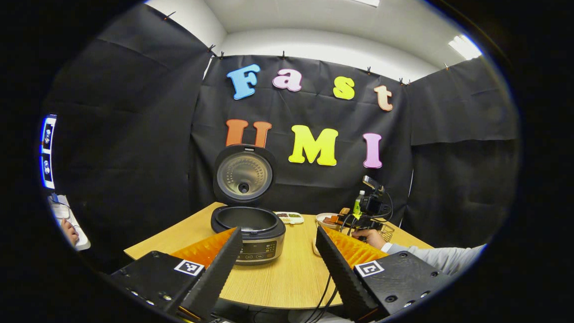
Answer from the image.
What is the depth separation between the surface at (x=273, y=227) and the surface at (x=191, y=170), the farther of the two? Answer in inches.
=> around 22.4 in
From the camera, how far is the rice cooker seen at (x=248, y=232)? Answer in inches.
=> around 14.6 in
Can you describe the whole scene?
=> Two gripper jaws with orange inner surfaces and black-and-white markers reach toward a light wooden table holding a rice cooker with its lid up. To the right of the cooker are some smaller items and a dark device, with a person's arm reaching in from the side. Black cloth hangs around the area, and large colorful letters on it spell "Fast UMI".
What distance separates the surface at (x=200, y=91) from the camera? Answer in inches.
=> around 39.2 in
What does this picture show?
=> A fisheye view from a gripper shows an open rice cooker on a wooden table, with black curtains and colorful letters behind it.
